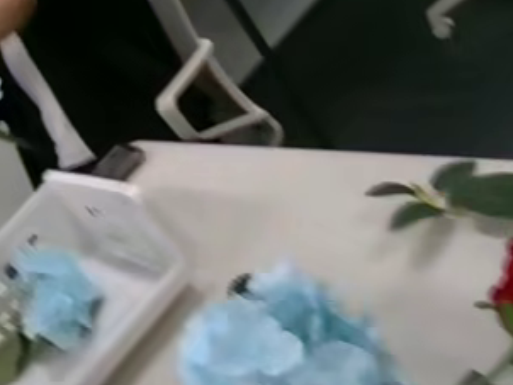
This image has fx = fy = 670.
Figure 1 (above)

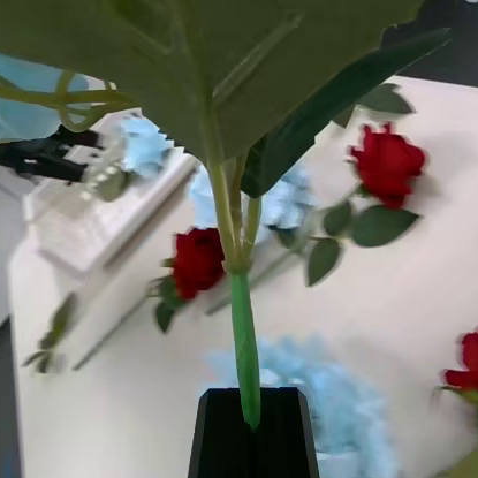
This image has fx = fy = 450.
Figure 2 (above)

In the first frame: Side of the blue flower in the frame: left.
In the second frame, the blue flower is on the right.
